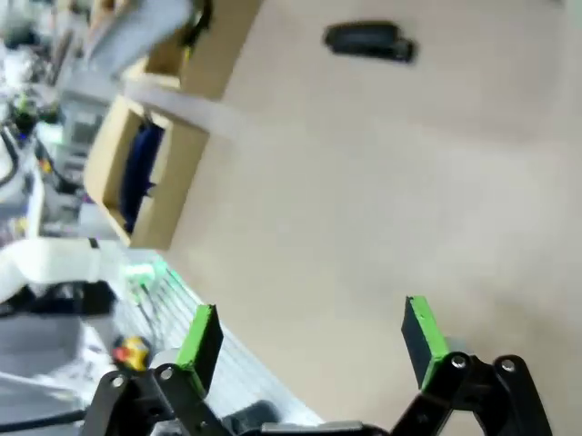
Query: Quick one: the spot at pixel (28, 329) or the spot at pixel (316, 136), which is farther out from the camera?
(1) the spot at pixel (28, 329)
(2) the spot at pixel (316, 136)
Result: 1
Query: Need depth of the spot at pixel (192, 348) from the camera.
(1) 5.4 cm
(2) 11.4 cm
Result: 2
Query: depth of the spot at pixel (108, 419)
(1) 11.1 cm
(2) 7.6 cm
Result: 2
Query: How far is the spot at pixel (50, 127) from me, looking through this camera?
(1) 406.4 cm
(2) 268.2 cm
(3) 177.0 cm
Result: 3
